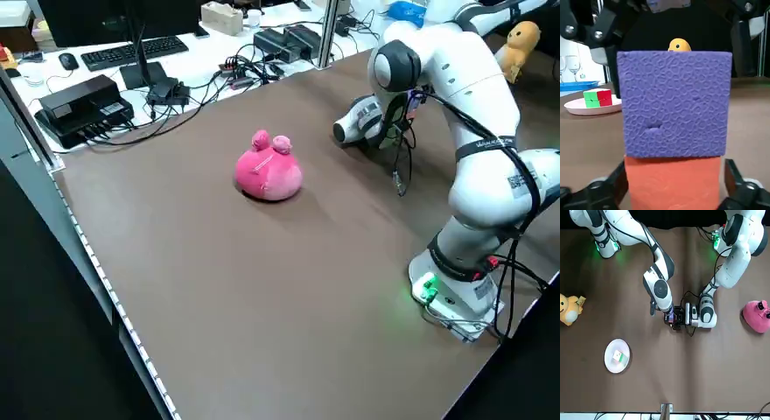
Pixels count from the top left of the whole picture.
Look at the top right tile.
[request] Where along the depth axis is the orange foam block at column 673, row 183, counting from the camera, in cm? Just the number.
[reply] 11
